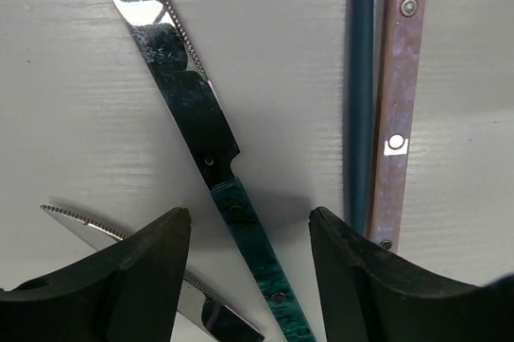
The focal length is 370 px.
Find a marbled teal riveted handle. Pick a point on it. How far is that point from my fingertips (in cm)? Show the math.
Where the fingertips would meet: pixel (247, 211), depth ≈ 14.9 cm
Marbled teal riveted handle: pixel (232, 201), depth ≈ 14.6 cm
Ahead = object depth - fingertip depth = 14.6 - 14.9 = -0.3 cm
Right of the fingertips ≈ -0.5 cm
Down from the fingertips ≈ -0.4 cm
Distance = sqrt(ahead^2 + right^2 + down^2) = sqrt((-0.3)^2 + (-0.5)^2 + (-0.4)^2) = 0.7 cm
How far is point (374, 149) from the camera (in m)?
0.142
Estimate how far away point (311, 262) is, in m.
0.164
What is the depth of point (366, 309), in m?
0.072
